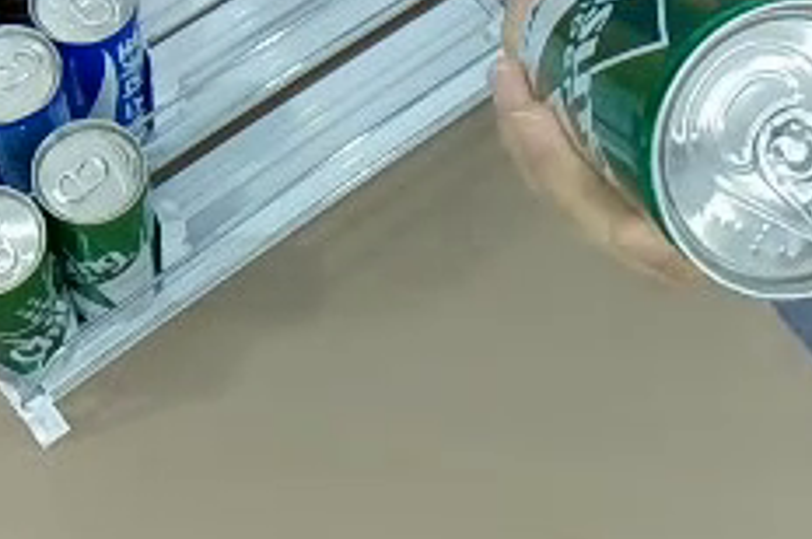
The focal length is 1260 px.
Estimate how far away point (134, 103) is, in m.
0.633
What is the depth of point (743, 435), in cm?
69.2
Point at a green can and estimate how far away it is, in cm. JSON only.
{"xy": [96, 197], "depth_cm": 53.5}
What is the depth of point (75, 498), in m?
0.628
